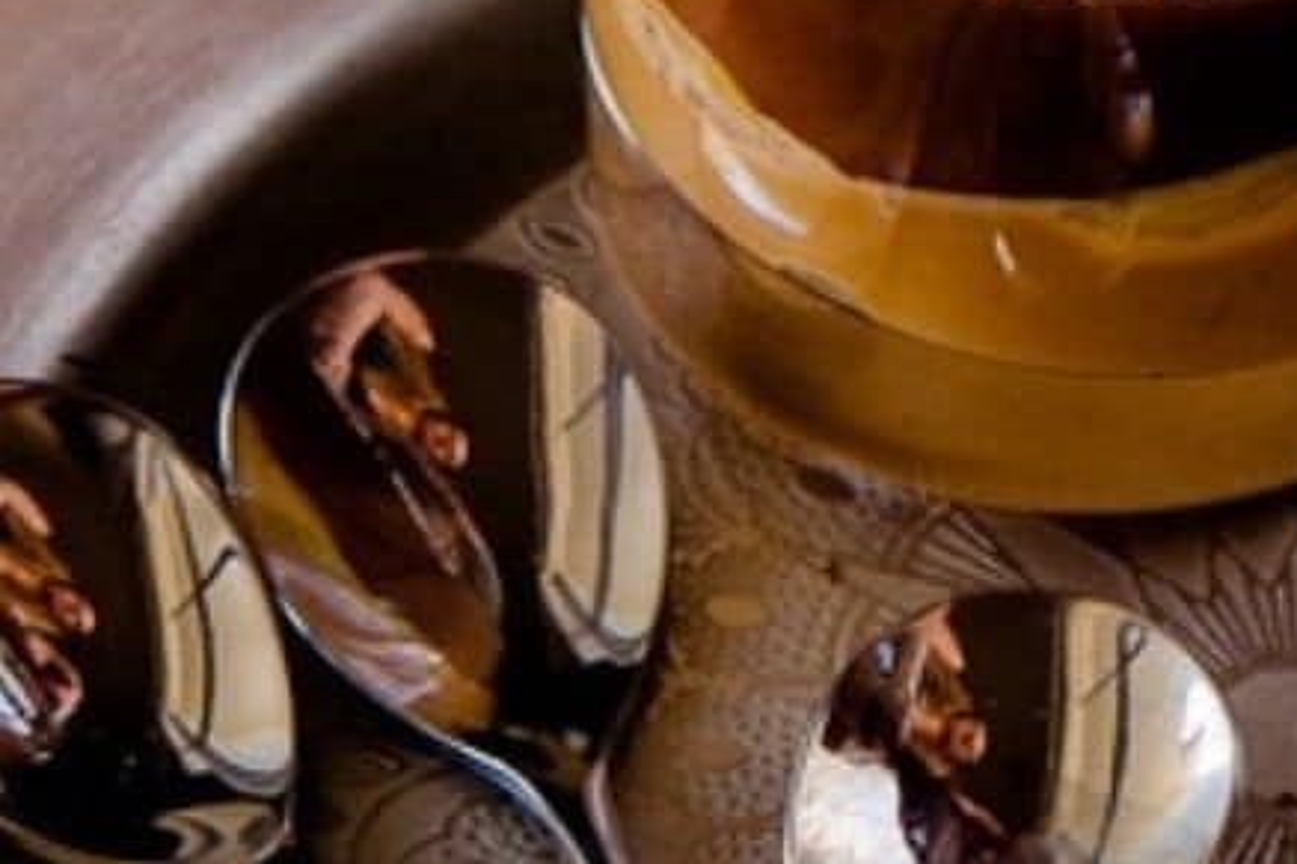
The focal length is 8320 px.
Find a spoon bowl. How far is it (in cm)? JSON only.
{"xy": [461, 506], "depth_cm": 60.1}
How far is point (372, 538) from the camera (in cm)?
59.8
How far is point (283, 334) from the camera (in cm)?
60.9
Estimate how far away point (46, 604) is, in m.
0.58
